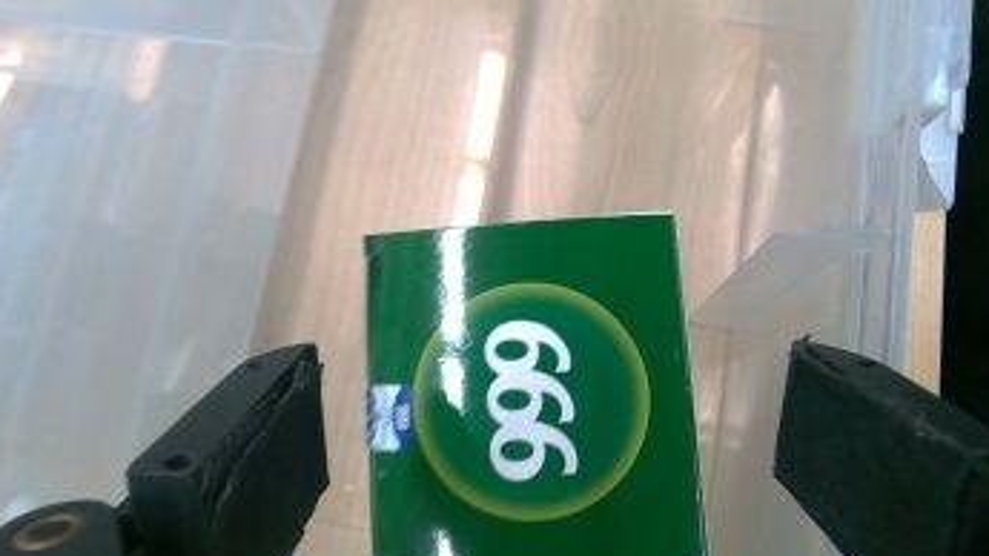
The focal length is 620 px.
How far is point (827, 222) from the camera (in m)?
0.230
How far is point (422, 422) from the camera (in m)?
0.142
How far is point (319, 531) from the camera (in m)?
0.218
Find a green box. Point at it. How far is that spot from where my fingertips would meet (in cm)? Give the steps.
Where the fingertips would meet: at (540, 385), depth ≈ 11.4 cm
Green box: at (534, 451), depth ≈ 13.8 cm
Ahead = object depth - fingertip depth = 13.8 - 11.4 = 2.4 cm
Right of the fingertips ≈ 0.1 cm
Down from the fingertips ≈ 1.6 cm
Total distance = sqrt(ahead^2 + right^2 + down^2) = sqrt(2.4^2 + 0.1^2 + 1.6^2) = 2.9 cm
